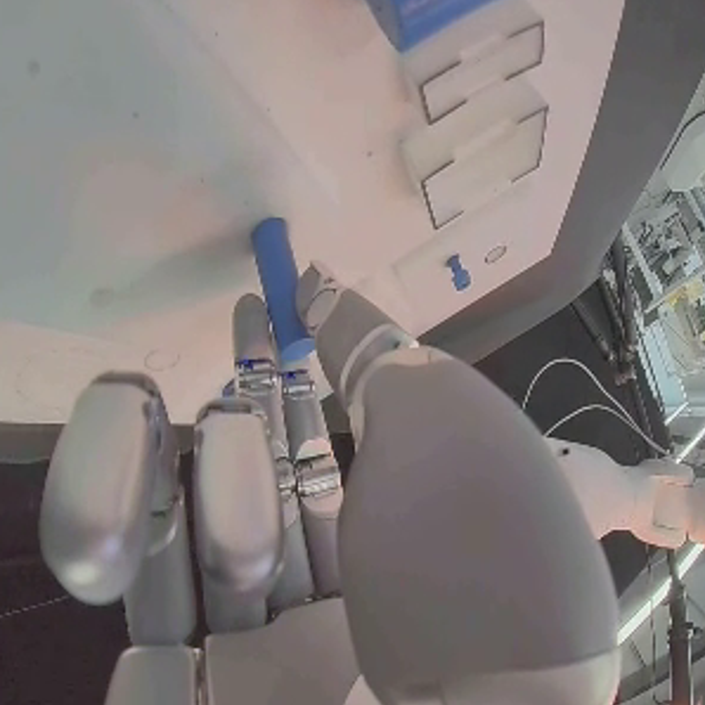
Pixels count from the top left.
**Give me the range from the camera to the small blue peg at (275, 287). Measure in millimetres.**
129 millimetres

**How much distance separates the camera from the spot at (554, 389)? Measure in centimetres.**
67.7 centimetres

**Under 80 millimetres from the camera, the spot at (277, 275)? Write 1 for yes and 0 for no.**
0

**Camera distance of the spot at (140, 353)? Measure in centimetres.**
17.9 centimetres

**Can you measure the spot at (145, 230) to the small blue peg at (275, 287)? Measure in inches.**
2.4 inches

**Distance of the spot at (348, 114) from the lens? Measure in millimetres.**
118 millimetres

